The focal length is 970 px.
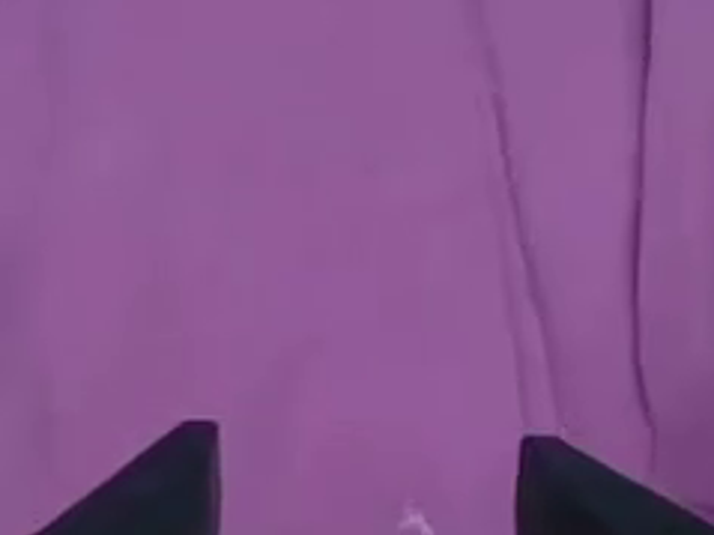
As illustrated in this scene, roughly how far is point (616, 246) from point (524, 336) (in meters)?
0.029

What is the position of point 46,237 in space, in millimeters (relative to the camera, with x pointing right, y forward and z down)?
(-59, 180, -6)

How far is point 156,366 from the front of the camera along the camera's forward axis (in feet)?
0.585

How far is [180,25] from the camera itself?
0.197 m

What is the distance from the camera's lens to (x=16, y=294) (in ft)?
0.579

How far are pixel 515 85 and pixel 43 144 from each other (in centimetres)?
9.8

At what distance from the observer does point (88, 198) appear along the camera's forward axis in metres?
0.184

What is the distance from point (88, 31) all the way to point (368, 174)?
6.4cm

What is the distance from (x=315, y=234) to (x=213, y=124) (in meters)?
0.030

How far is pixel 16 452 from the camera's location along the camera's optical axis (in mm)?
169

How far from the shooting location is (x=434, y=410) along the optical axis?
186 millimetres

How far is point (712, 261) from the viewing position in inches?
8.08

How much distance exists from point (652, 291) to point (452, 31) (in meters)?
0.068

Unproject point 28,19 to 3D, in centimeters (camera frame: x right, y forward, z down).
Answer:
(-6.6, 19.0, -5.0)

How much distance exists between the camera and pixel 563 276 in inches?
7.82

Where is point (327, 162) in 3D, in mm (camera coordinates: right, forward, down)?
(-6, 195, -21)

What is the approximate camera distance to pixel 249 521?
0.174m

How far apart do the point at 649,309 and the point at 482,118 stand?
0.051 metres

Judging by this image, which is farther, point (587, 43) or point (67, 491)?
point (587, 43)
